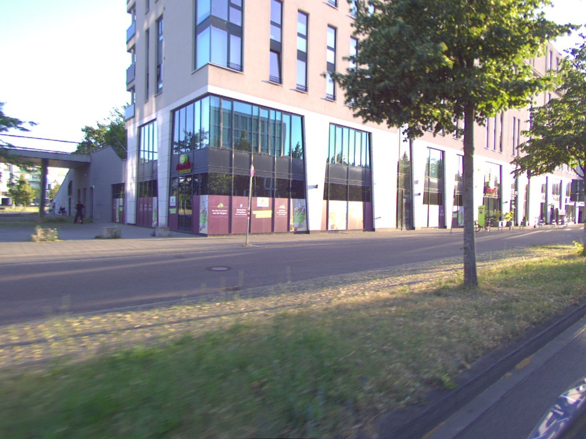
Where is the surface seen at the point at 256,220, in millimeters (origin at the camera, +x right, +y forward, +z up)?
(-1973, 19592, -63)

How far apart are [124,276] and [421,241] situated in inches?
602

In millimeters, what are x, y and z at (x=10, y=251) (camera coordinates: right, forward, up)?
(-8760, 10995, -960)

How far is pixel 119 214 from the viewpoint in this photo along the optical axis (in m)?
28.7

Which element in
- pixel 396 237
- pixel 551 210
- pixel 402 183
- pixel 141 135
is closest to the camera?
pixel 396 237

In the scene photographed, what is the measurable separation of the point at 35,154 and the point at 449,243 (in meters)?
34.9

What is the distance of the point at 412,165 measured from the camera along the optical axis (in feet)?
97.6

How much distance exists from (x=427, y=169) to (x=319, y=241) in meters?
17.7

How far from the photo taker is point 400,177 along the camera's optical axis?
2861 centimetres

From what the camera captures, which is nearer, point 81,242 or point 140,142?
point 81,242

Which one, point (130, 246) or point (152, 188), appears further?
point (152, 188)

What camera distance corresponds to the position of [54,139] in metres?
33.4

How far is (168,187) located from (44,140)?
2037 cm

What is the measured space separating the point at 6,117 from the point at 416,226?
104 feet

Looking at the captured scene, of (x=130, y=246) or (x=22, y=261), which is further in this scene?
(x=130, y=246)

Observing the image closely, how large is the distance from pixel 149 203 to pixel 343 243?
13.8 meters

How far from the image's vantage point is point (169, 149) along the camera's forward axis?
20.9 meters

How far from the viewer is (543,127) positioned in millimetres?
12695

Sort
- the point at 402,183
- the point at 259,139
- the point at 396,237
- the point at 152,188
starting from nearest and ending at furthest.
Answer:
the point at 259,139
the point at 396,237
the point at 152,188
the point at 402,183

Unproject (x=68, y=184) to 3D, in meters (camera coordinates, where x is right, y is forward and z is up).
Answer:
(-28.20, 44.68, 4.21)

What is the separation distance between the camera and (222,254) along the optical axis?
12.1m

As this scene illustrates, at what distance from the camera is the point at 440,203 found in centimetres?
3277

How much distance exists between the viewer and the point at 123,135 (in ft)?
94.0
